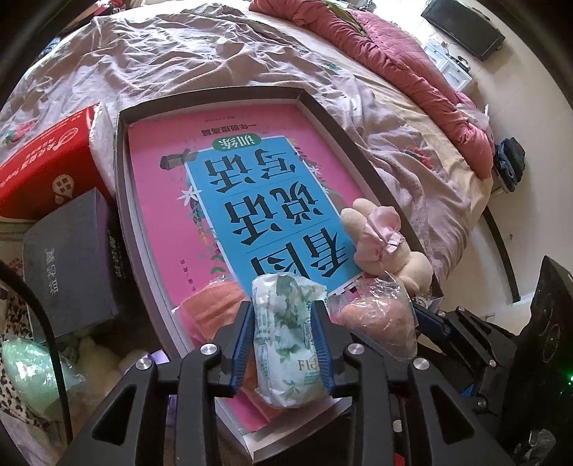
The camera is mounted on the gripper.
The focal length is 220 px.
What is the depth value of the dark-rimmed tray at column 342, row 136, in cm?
Somewhere near 22.0 centimeters.
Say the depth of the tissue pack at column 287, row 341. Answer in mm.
Looks like 110 millimeters.
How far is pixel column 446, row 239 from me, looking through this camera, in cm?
Roughly 27.1 centimeters from the viewpoint.
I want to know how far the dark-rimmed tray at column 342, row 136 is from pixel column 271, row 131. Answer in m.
Roughly 0.080 meters in a straight line.
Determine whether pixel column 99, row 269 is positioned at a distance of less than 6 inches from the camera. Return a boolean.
True
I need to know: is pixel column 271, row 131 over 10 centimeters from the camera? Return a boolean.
True
